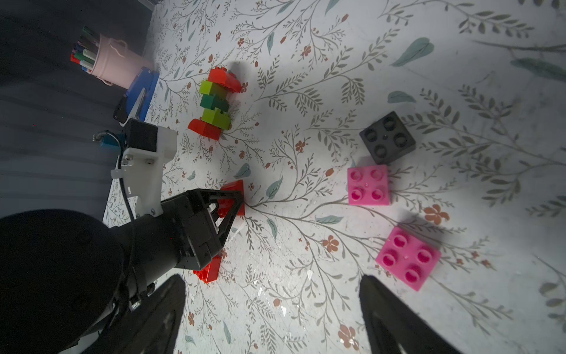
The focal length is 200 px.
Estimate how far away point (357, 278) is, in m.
0.18
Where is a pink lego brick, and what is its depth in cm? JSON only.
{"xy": [407, 257], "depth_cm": 14.9}
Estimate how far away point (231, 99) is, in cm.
32.8
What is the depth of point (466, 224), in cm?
14.6
